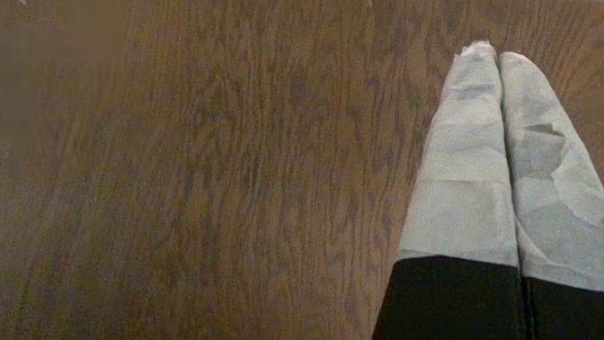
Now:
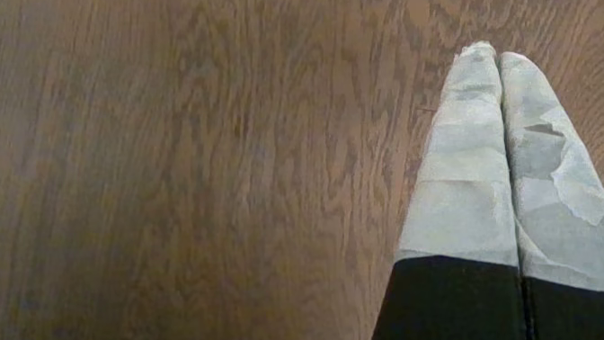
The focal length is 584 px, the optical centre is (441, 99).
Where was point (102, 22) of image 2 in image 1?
[127, 79]
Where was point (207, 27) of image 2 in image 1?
[222, 84]
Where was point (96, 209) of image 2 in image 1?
[108, 255]
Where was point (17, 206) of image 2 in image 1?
[32, 252]
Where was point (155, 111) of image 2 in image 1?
[170, 161]
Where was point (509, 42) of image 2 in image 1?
hidden
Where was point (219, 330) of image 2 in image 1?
out of view
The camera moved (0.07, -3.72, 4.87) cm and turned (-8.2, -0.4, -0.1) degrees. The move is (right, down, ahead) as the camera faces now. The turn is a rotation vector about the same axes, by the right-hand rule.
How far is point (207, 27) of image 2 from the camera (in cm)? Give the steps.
Same point in image 1: (222, 84)
Lens distortion: small
Without the rotation = (222, 84) rotated by (8.2, 0.4, 0.1) degrees = (224, -1)
Parallax in y = -1 − 27 = -28 px
Pixels from centre = -1 − 99 = -100 px
Depth = (focal length × move down − pixels from centre × move ahead) / parallax = (584 × (-3.72) − (-100) × 4.87) / (-28) = (-2172.48 − (-487)) / (-28) = -1685.48 / (-28) = 60.2 cm
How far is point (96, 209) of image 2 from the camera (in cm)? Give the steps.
Same point in image 1: (108, 255)
Lens distortion: small
Without the rotation = (108, 255) rotated by (8.2, 0.4, 0.1) degrees = (122, 167)
Parallax in y = 167 − 209 = -42 px
Pixels from centre = 167 − 99 = 68 px
Depth = (focal length × move down − pixels from centre × move ahead) / parallax = (584 × (-3.72) − 68 × 4.87) / (-42) = (-2172.48 − 331.16) / (-42) = -2503.64 / (-42) = 59.6 cm
